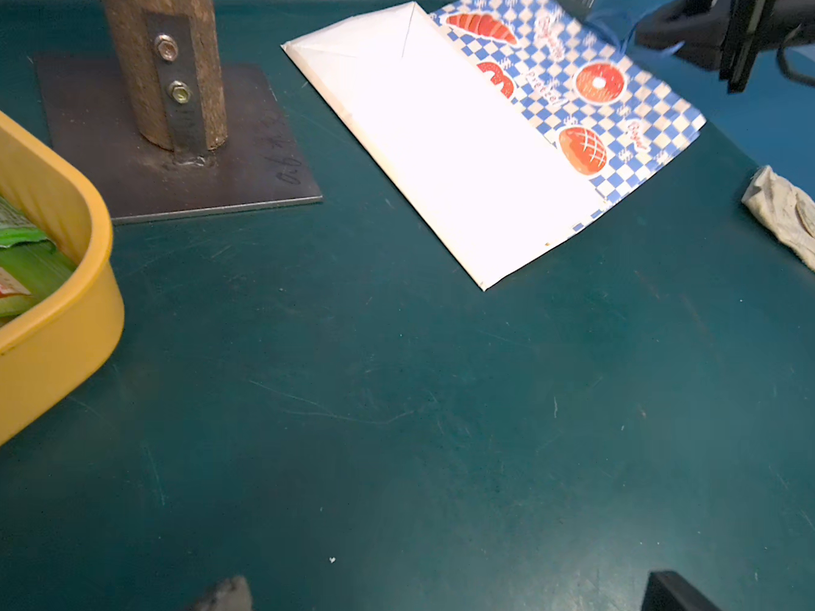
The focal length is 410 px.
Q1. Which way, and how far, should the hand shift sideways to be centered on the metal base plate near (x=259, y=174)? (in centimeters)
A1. left by 12.4 centimeters

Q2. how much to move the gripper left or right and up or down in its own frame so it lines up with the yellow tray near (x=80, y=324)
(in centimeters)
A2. left by 13.9 centimeters / up by 2.4 centimeters

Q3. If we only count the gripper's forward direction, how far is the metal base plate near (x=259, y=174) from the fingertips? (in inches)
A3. 8.8 inches

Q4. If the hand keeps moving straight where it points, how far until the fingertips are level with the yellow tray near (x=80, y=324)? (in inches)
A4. 3.1 inches

